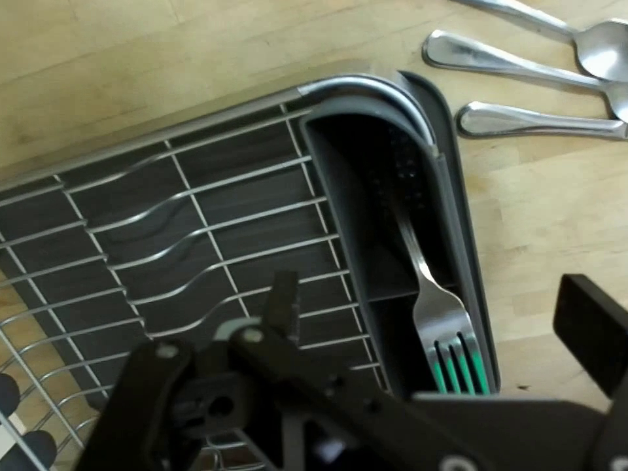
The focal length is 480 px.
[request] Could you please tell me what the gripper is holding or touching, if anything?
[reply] The gripper does not appear to be holding anything.
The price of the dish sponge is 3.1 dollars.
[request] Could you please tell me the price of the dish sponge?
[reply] 3.1 dollars
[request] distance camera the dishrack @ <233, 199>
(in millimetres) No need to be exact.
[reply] About 352mm from the camera.
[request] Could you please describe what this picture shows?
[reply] A robot's gripper is above a dark dish rack with metal wires on a light wooden surface, with a green-tipped fork in the rack's side compartment and some metal cutlery lying nearby.
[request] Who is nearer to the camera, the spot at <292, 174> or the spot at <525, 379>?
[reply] the spot at <292, 174>
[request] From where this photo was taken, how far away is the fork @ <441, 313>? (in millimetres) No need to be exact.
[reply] About 240mm.
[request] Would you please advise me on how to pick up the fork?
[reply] Grip it gently by its handle, keeping clear of the tines.
